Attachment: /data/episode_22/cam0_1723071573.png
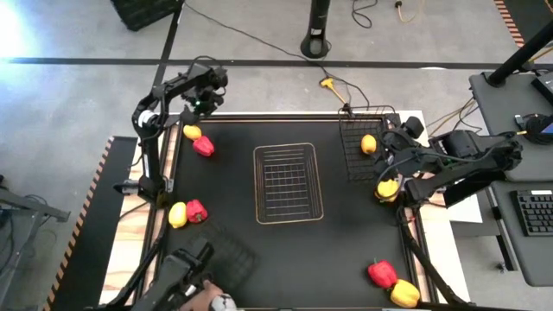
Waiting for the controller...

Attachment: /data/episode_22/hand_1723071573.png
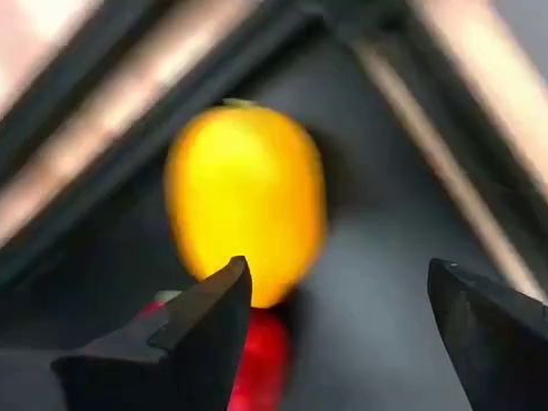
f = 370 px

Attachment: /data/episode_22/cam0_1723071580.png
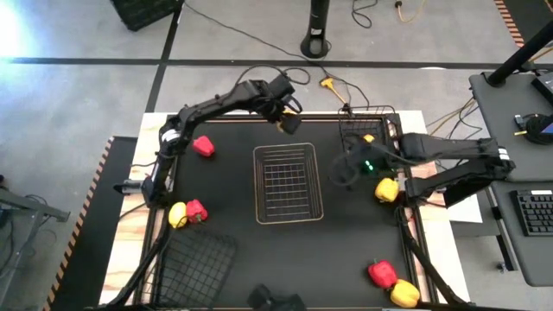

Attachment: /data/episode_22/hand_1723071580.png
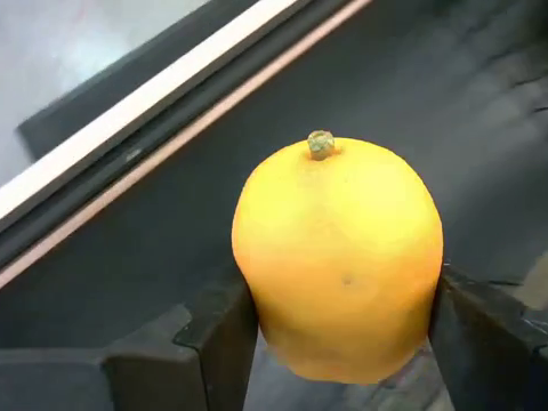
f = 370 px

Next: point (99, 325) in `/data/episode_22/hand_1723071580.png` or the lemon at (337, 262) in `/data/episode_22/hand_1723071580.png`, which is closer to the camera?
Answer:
lemon at (337, 262) in `/data/episode_22/hand_1723071580.png`
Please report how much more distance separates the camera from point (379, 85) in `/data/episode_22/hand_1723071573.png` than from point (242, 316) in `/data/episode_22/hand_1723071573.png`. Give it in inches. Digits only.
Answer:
2.5
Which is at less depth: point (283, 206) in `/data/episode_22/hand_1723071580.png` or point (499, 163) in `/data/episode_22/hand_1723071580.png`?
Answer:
point (283, 206) in `/data/episode_22/hand_1723071580.png`
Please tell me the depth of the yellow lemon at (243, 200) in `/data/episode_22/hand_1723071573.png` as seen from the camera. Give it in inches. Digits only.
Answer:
4.9
